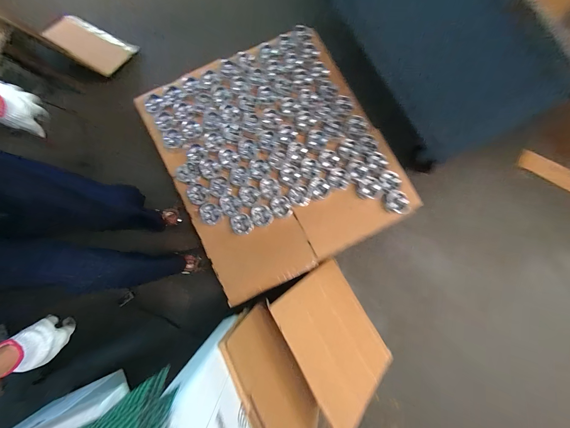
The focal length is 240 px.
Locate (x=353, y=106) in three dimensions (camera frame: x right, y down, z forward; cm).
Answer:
(29.3, -45.8, 102.7)

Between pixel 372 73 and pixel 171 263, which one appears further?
pixel 372 73

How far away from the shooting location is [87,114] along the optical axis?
1.133 meters

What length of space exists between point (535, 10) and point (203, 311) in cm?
140.6

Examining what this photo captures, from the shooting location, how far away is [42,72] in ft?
3.453

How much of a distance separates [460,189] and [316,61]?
0.850m

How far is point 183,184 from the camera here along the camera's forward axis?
0.983 meters

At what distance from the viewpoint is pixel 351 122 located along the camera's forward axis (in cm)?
101.2

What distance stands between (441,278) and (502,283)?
11.21 inches

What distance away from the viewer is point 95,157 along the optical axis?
111.3cm

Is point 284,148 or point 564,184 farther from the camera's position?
point 564,184

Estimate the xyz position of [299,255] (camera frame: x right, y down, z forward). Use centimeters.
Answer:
(5.9, 16.6, 96.5)

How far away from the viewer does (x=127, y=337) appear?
37.61 inches

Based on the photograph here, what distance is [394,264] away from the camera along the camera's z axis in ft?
3.523

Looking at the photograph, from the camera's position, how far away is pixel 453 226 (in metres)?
1.087

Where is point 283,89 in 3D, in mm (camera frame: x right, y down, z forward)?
(-6, -534, 1038)

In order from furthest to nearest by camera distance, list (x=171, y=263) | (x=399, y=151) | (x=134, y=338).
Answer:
1. (x=399, y=151)
2. (x=134, y=338)
3. (x=171, y=263)

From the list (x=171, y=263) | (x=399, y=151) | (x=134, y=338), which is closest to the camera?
(x=171, y=263)

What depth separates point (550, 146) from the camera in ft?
3.494

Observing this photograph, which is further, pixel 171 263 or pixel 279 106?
pixel 279 106

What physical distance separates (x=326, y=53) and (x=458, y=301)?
1.205m

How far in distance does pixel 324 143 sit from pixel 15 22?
1.177 metres

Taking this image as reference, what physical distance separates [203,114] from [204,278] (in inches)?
28.19
